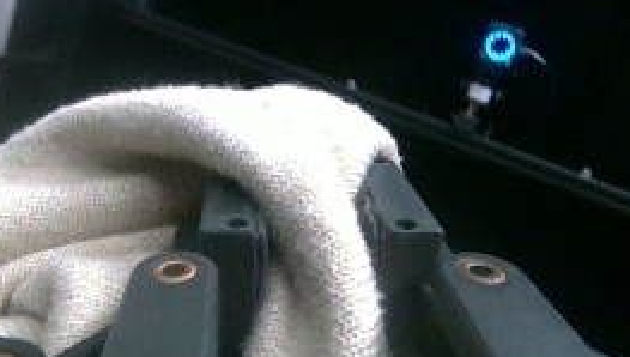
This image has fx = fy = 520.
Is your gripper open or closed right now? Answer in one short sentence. My gripper is partly open, with its fingers apart around some fabric.
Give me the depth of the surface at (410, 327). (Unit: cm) 8.7
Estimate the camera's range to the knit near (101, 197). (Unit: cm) 10.2
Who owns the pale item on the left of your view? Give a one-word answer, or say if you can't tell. Unknown
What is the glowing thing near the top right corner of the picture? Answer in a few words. A device with a blue light ring
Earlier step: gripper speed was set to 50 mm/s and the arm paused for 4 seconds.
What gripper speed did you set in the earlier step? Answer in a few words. 50 mm/s
